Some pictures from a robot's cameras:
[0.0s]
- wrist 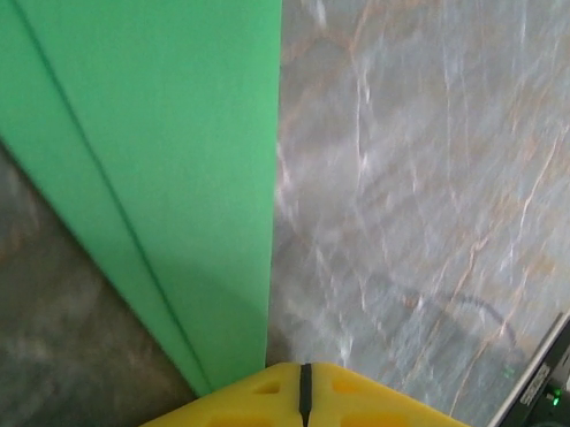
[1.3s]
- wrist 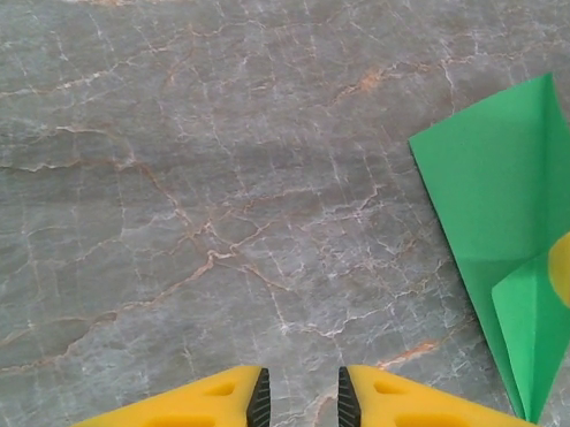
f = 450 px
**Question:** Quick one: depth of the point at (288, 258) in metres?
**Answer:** 0.248 m

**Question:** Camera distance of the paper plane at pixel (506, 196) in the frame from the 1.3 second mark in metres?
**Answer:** 0.288 m

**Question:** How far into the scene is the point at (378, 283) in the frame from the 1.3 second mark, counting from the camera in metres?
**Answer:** 0.257 m

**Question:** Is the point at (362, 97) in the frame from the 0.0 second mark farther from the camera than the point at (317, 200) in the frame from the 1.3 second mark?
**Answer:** Nope

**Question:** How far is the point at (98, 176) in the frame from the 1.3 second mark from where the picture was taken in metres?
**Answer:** 0.236 m

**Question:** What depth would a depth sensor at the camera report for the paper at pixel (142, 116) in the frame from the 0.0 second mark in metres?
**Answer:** 0.055 m

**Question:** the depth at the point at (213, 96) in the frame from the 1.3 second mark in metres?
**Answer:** 0.264 m

